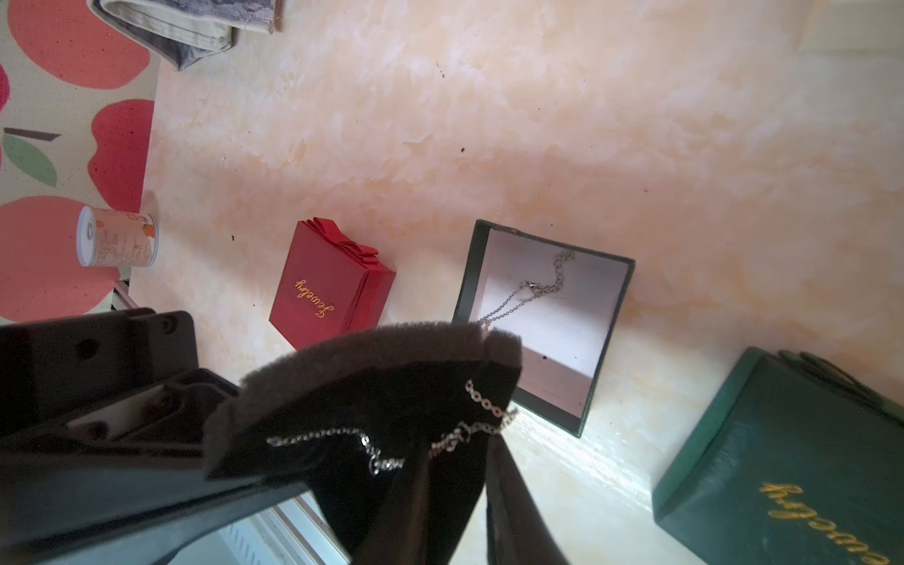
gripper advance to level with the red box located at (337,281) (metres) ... 0.13
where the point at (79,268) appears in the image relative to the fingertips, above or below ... above
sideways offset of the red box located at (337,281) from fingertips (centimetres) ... 8 left
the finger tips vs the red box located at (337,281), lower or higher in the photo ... lower
